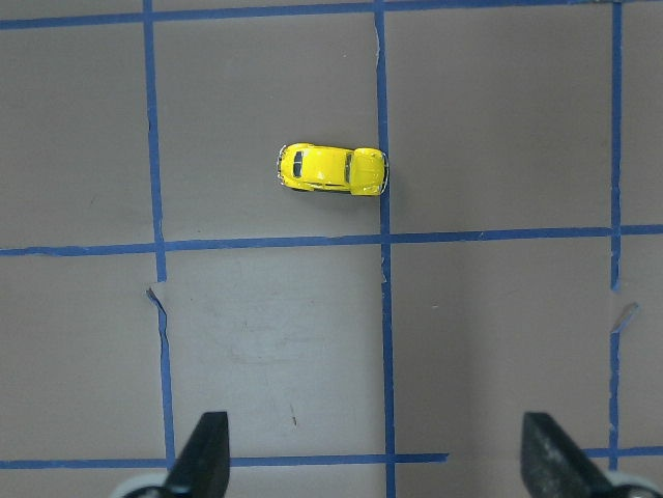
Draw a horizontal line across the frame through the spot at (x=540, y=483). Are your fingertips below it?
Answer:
no
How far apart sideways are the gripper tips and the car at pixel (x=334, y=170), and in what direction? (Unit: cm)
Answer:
left: 1.3
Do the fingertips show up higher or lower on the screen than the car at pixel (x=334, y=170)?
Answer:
lower
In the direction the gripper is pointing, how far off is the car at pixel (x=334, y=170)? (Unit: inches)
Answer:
12.5
